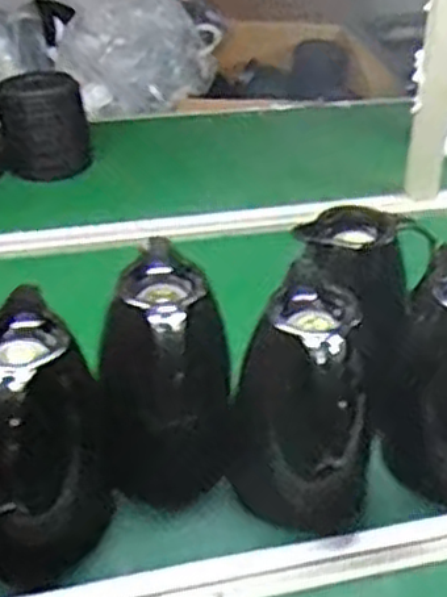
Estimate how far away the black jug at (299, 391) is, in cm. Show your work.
Endpoints: (315, 277), (294, 530)
True span ~ 23.1 cm
Span in the image = sqrt((315 - 294)**2 + (530 - 277)**2) = 254 px
Focal length ~ 900 px
Depth = focal length * true span / span in the image = 900 * 23.1 / 254 = 81.9 cm
